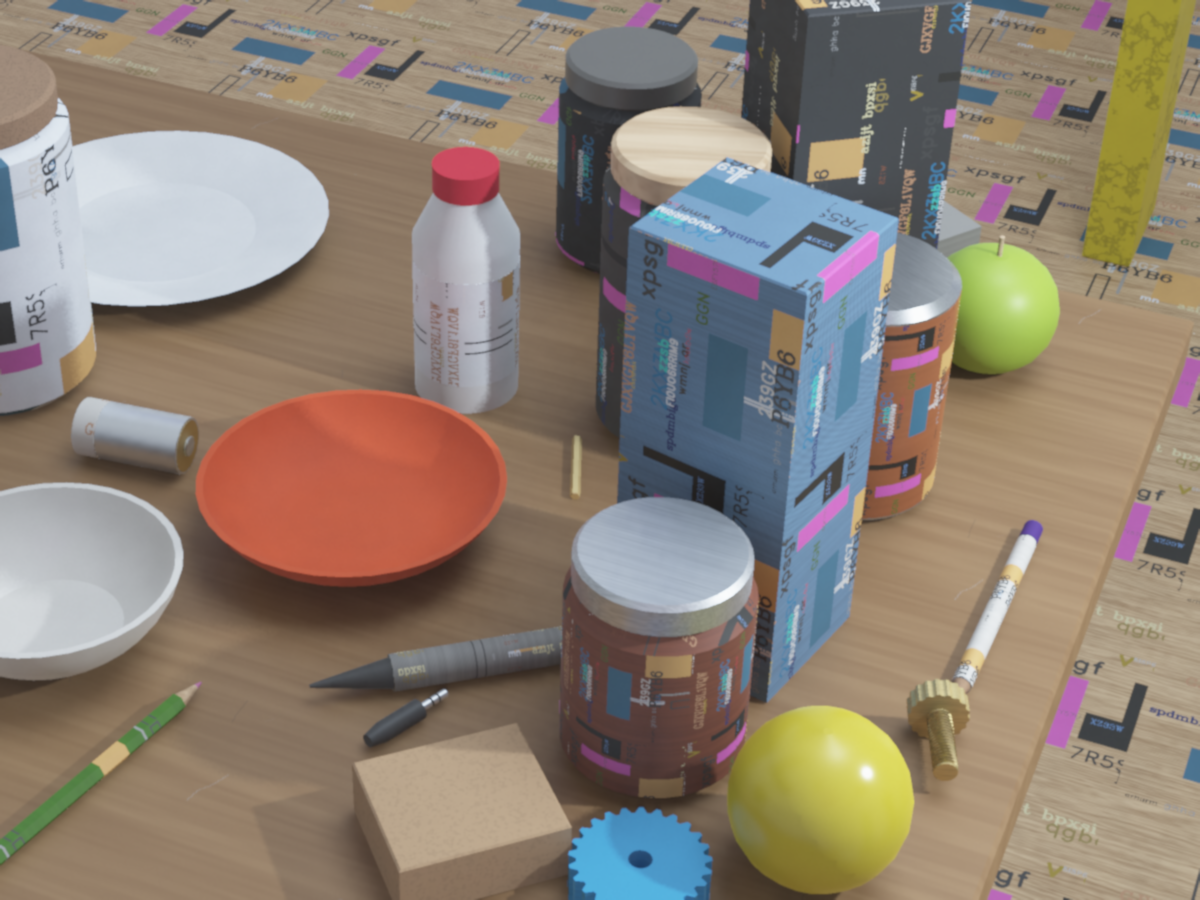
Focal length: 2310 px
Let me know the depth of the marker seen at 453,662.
Around 91.4 cm
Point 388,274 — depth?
Around 116.8 cm
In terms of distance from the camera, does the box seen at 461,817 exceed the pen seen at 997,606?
No
